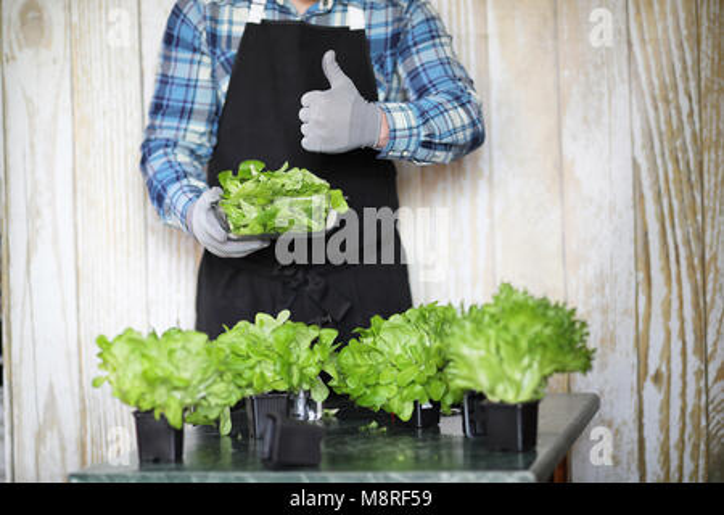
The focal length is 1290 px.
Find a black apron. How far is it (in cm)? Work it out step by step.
Location: (277, 144)
Opposite edges: (290, 21), (306, 321)
Span in the image = √((306 − 290)² + (321 − 21)²) = 300 px
True span ≈ 53.6 cm
Depth = focal length × true span ÷ span in the image = 1290 × 53.6 ÷ 300 = 230.5 cm
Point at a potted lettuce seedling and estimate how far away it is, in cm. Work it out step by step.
Location: (512, 364)
Opposite edges: (480, 440), (541, 298)
Span in the image = √((541 − 480)² + (440 − 298)²) = 155 px
True span ≈ 17.8 cm
Depth = focal length × true span ÷ span in the image = 1290 × 17.8 ÷ 155 = 148.1 cm
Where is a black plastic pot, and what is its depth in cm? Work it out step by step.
Location: (501, 424)
Opposite edges: (464, 412), (536, 433)
Span in the image = √((536 − 464)² + (433 − 412)²) = 75 px
True span ≈ 8.8 cm
Depth = focal length × true span ÷ span in the image = 1290 × 8.8 ÷ 75 = 151.4 cm
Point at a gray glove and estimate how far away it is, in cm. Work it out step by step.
Location: (338, 115)
Opposite edges: (325, 53), (346, 150)
Span in the image = √((346 − 325)² + (150 − 53)²) = 99 px
True span ≈ 16.4 cm
Depth = focal length × true span ÷ span in the image = 1290 × 16.4 ÷ 99 = 213.7 cm
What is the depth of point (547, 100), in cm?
246.6
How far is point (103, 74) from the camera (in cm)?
253.3
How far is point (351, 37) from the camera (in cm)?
231.8
